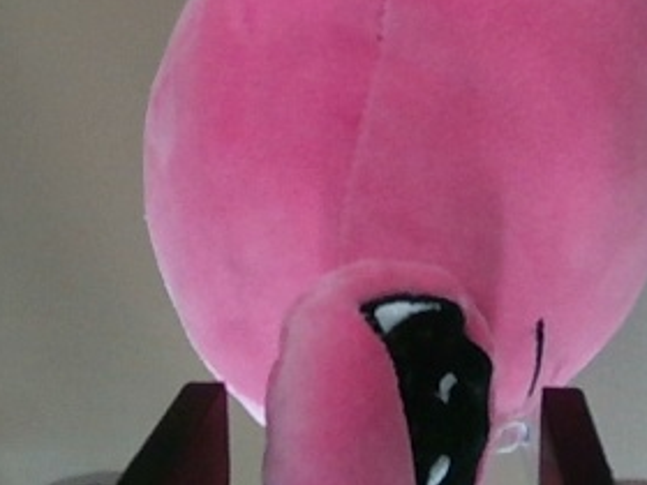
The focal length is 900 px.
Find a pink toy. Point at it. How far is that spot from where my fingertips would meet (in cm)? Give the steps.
Where the fingertips would meet: at (380, 468), depth: about 16.4 cm
Pink toy: at (417, 109), depth: about 17.0 cm
Forward = object depth - fingertip depth = 17.0 - 16.4 = 0.6 cm
Right of the fingertips: about 0.7 cm
Down from the fingertips: about -6.6 cm
Straight-line distance = sqrt(forward^2 + right^2 + down^2) = sqrt(0.6^2 + 0.7^2 + (-6.6)^2) = 6.7 cm
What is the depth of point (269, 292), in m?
0.18
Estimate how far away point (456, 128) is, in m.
0.17
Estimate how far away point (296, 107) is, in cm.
17.8
